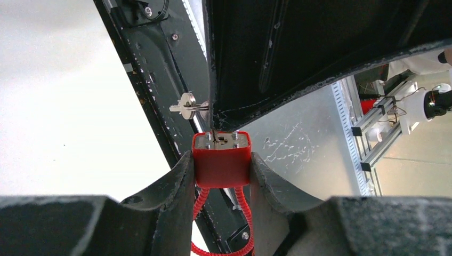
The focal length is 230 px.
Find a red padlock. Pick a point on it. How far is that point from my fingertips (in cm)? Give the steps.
Where the fingertips would meet: at (223, 155), depth ≈ 14.9 cm
Red padlock: at (222, 157), depth ≈ 12.7 cm
Ahead = object depth - fingertip depth = 12.7 - 14.9 = -2.2 cm
Right of the fingertips ≈ -0.1 cm
Down from the fingertips ≈ -0.2 cm
Straight-line distance = √(ahead² + right² + down²) = √((-2.2)² + (-0.1)² + (-0.2)²) = 2.2 cm
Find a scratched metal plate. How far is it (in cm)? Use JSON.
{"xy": [298, 140], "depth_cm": 55.5}
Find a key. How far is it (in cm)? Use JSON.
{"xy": [187, 106], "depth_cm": 13.0}
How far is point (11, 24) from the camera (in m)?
0.281
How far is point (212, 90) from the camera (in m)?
0.102
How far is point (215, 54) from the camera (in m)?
0.088
